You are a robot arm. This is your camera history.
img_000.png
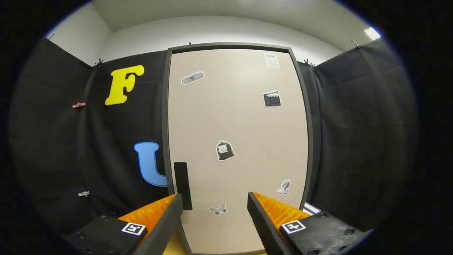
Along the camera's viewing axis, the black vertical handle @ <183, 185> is 28.9 centimeters out.
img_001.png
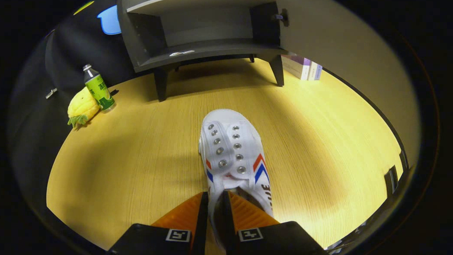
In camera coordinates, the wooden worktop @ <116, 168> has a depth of 16.9 centimeters.
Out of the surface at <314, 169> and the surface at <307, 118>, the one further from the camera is the surface at <307, 118>.
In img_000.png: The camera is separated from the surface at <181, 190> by 28.8 centimeters.
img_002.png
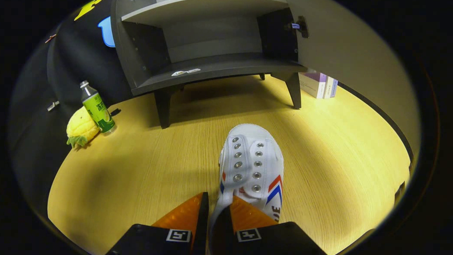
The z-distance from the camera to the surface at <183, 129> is 25.5 centimeters.
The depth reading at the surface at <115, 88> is 45.8 centimeters.
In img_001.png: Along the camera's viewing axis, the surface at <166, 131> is 22.3 centimeters out.
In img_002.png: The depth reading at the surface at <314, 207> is 11.8 centimeters.
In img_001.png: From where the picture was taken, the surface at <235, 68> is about 39.6 centimeters away.
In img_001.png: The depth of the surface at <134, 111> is 27.4 centimeters.
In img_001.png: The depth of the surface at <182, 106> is 26.8 centimeters.
